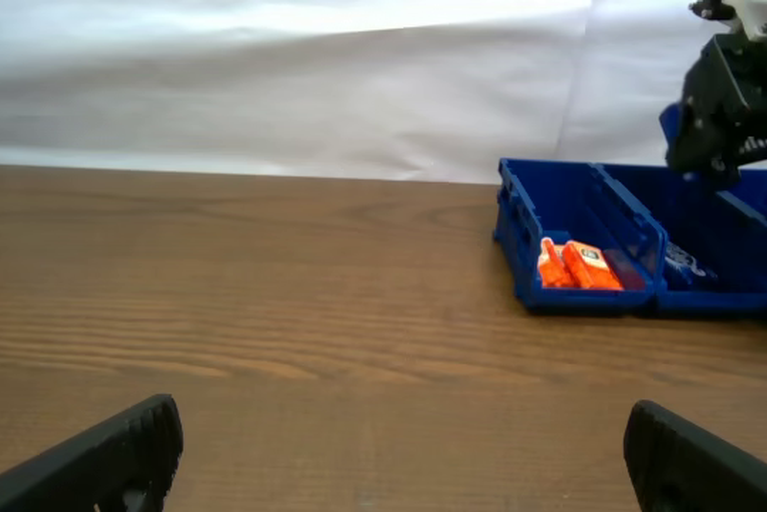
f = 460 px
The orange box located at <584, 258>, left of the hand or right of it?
Right

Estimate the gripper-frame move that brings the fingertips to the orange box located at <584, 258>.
Right: 144 mm; down: 101 mm; forward: 288 mm

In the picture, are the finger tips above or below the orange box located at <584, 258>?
Below

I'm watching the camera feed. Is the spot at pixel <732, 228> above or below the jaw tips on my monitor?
Above

